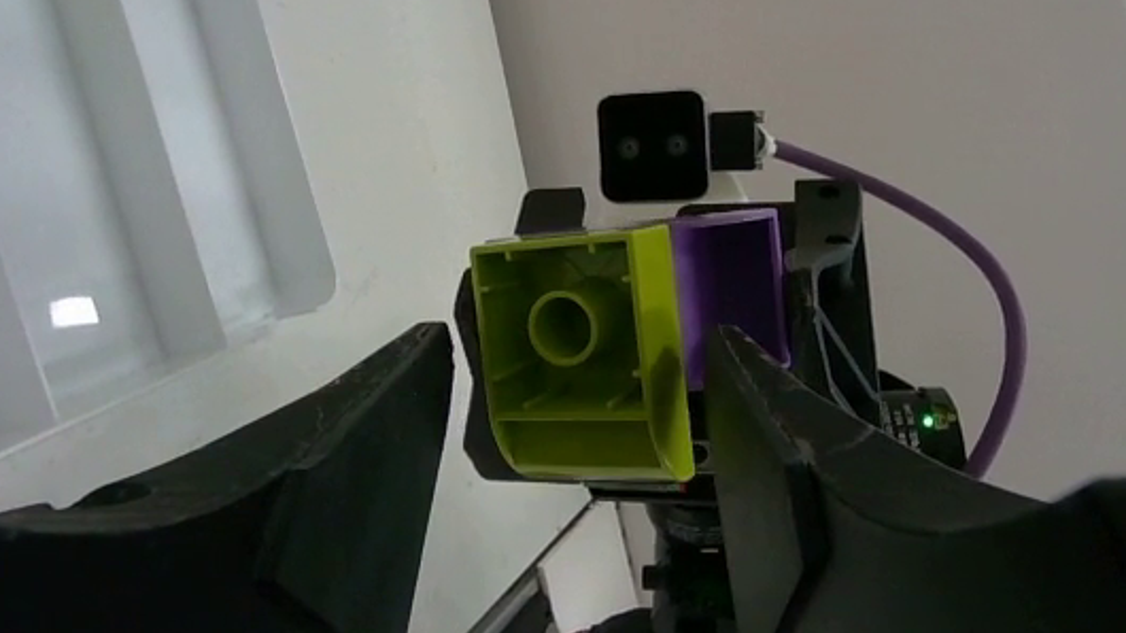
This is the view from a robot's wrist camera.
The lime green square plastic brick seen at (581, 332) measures 3.6 cm across.
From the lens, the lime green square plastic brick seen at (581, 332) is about 15.4 cm away.
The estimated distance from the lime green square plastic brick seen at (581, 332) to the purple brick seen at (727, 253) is 3.6 cm.
